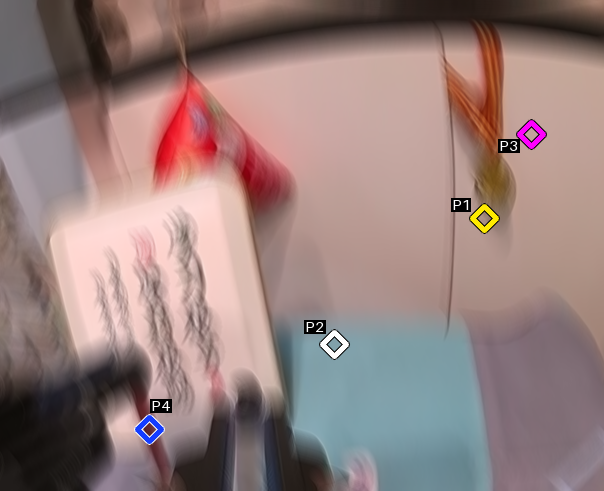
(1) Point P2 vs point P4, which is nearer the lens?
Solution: point P4
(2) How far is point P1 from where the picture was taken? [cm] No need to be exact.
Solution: 55
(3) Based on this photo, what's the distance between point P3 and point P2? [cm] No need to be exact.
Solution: 39
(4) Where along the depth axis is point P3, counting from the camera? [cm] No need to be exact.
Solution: 47
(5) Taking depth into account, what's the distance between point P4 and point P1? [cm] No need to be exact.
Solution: 52
